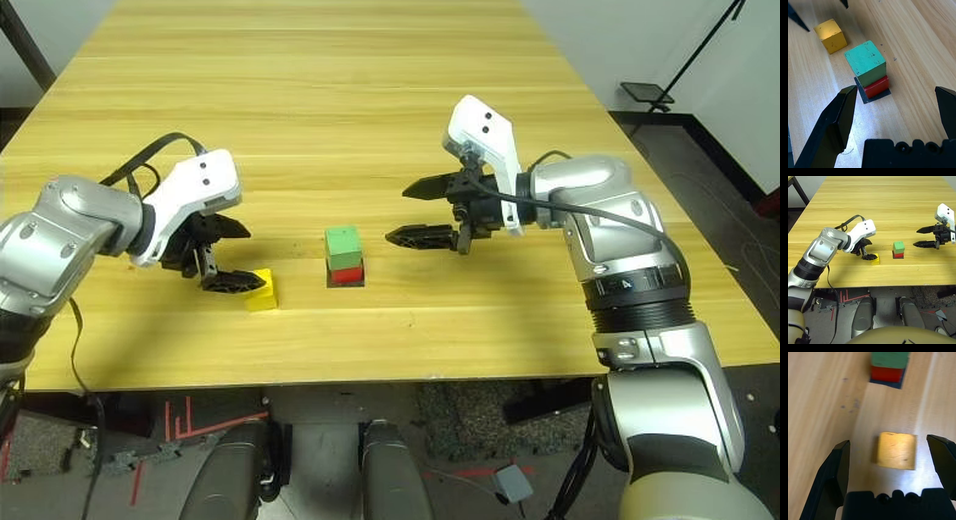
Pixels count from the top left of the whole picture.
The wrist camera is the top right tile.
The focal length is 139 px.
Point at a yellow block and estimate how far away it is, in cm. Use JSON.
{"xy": [830, 36], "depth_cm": 24.3}
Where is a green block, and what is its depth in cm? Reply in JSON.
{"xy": [866, 63], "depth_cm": 17.6}
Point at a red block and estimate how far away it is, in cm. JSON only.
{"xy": [877, 86], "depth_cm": 21.1}
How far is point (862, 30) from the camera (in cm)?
29.8
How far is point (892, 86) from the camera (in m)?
0.24
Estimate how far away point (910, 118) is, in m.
0.22
